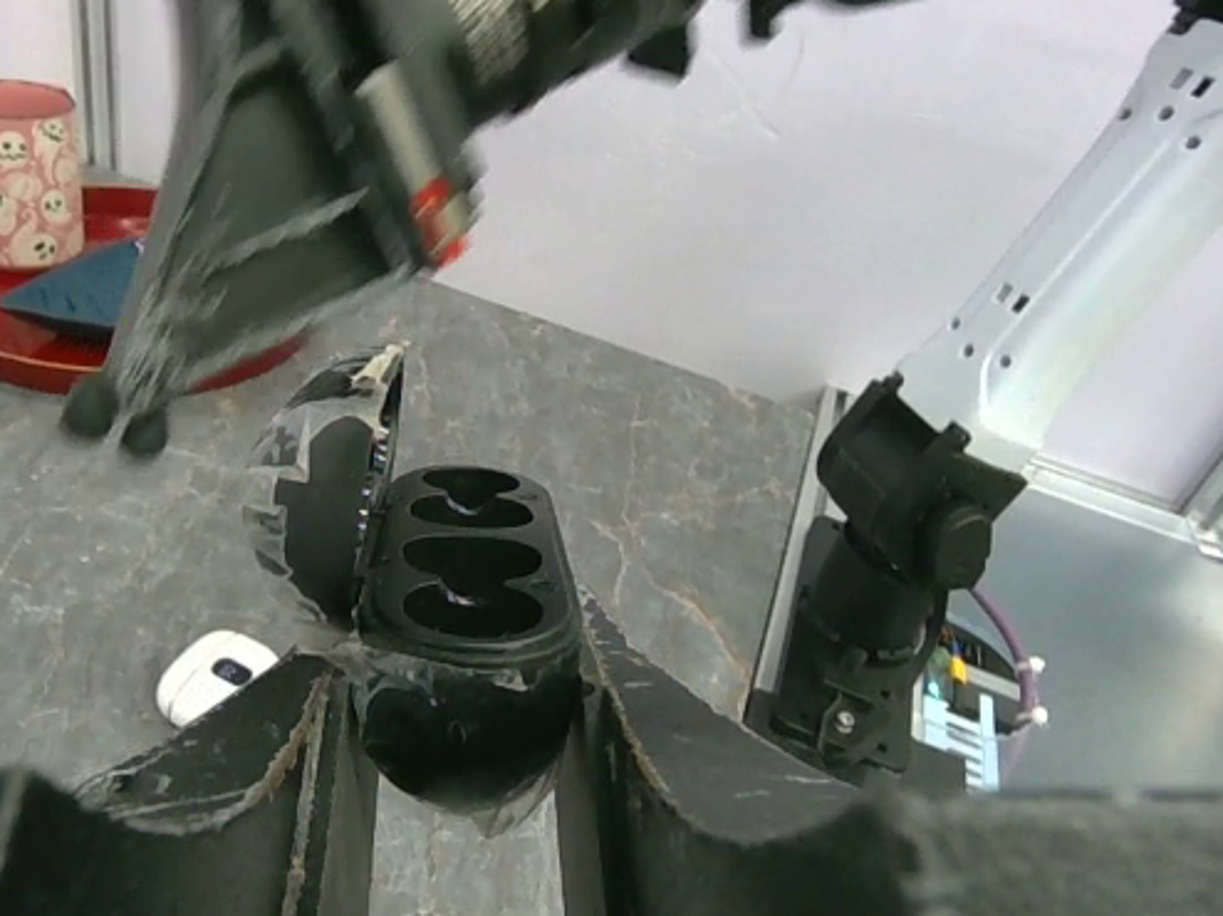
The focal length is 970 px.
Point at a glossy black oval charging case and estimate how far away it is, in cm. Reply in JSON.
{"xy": [436, 563], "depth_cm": 12.5}
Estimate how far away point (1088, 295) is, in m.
0.42
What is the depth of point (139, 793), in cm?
7.2
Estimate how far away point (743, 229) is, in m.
0.77
